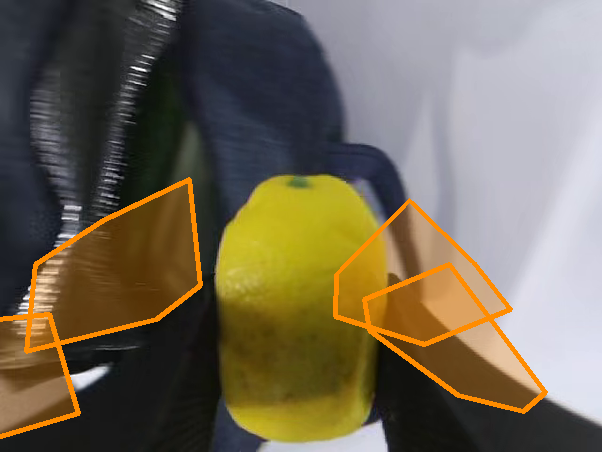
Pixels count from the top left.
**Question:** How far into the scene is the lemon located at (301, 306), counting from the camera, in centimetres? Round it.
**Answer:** 10 cm.

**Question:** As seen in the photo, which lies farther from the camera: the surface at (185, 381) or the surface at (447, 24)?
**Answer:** The surface at (447, 24).

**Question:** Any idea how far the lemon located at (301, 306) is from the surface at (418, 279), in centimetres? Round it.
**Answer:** 20 cm.

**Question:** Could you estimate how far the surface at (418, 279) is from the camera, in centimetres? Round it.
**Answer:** 28 cm.

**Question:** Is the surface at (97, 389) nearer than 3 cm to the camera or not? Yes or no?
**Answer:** No.

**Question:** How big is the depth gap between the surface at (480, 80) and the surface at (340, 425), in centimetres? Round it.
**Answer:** 15 cm.

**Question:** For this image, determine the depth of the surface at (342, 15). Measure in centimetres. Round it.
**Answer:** 30 cm.

